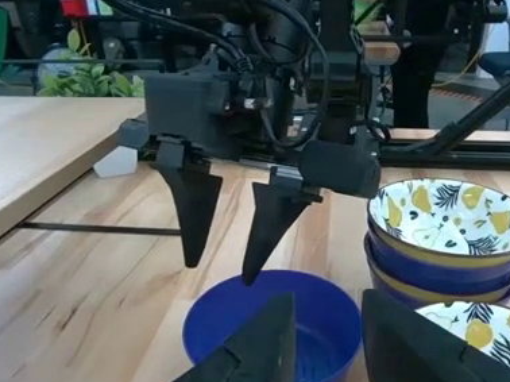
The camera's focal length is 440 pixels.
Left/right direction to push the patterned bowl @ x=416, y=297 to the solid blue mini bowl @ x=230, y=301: left.
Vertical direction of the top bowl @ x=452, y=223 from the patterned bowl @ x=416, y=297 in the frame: up
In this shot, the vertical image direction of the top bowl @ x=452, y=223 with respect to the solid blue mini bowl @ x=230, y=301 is up.
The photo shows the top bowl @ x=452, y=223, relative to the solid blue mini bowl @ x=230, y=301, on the right.
